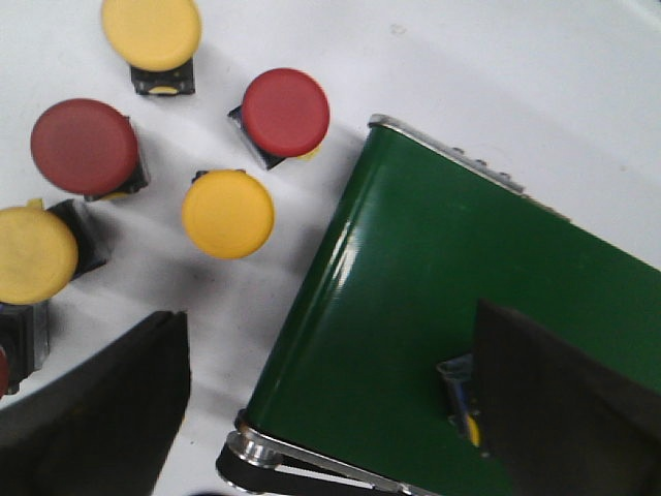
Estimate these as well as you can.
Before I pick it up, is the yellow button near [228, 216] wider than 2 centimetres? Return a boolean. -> true
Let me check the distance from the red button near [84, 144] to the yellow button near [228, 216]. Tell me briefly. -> About 6.1 centimetres.
